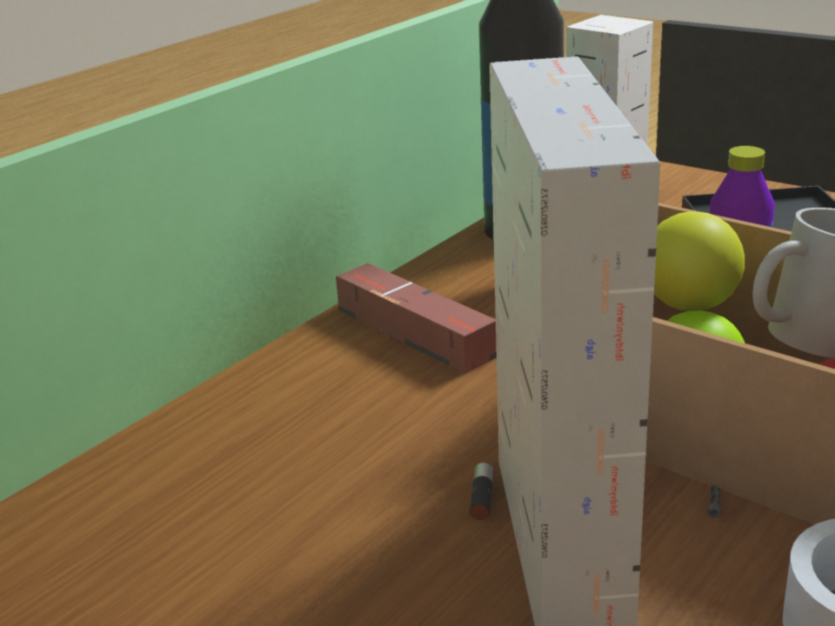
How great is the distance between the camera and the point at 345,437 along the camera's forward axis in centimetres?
87.7

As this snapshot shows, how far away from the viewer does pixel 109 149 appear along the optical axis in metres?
0.910

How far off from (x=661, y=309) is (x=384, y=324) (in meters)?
0.257

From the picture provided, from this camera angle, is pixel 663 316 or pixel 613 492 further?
pixel 663 316

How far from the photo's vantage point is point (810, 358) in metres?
0.923

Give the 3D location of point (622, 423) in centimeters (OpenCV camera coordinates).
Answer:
(10.9, 5.9, 58.1)

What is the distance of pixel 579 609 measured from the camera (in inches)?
25.14

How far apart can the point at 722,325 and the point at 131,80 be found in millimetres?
4872

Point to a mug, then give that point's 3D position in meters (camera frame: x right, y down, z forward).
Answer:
(803, 284), at (0.278, -0.020, 0.785)

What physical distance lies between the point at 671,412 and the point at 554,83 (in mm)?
277

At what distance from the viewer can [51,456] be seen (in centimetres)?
94.0

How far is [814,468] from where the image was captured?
733 millimetres

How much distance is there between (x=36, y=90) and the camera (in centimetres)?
522.4

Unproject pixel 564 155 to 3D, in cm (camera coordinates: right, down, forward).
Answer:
(7.1, -7.7, 53.0)

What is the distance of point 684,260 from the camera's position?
2.789ft

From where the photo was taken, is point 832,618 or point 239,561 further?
point 239,561

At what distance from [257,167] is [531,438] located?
0.528 meters

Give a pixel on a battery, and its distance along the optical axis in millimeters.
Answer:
[481, 491], 780 millimeters
